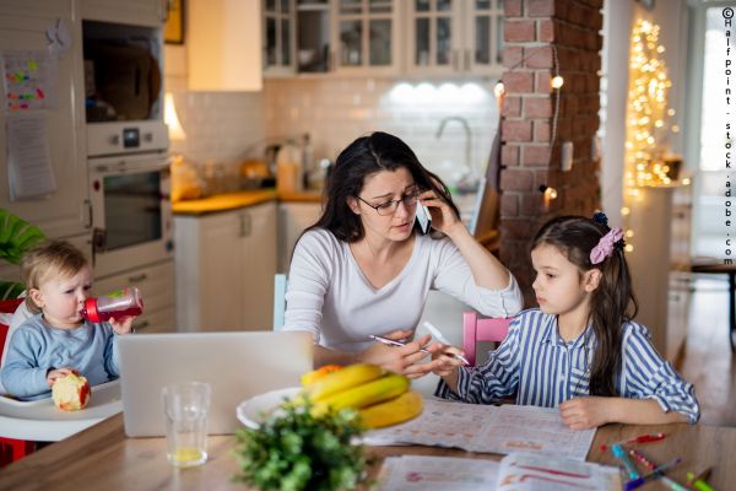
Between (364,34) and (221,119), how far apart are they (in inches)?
41.8

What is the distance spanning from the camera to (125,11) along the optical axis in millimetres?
4562

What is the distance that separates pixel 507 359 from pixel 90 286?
1165 mm

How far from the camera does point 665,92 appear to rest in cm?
691

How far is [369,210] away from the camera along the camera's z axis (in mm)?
2691

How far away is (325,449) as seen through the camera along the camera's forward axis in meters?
1.38

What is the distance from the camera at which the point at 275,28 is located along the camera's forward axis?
6.24 m

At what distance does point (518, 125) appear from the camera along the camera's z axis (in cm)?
377

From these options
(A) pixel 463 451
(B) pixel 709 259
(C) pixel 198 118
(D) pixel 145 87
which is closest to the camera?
(A) pixel 463 451

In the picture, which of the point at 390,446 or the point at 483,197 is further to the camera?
the point at 483,197

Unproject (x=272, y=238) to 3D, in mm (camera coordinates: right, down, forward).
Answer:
(-583, -41, 6059)

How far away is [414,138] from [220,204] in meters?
1.66

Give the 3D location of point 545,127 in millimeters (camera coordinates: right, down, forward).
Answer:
(668, -446, 3723)

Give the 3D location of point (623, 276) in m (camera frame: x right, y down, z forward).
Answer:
(0.63, 0.08, 2.45)

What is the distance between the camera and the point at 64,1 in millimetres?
4133

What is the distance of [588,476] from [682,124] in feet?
26.9

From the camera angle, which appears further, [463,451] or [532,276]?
[532,276]

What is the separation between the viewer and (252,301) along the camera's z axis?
5.90 m

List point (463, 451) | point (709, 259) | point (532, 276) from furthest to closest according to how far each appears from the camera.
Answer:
point (709, 259) > point (532, 276) > point (463, 451)

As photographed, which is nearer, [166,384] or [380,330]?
[166,384]

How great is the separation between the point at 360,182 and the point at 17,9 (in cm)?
194

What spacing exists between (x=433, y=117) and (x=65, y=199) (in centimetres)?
301

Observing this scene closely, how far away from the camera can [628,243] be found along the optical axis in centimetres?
540
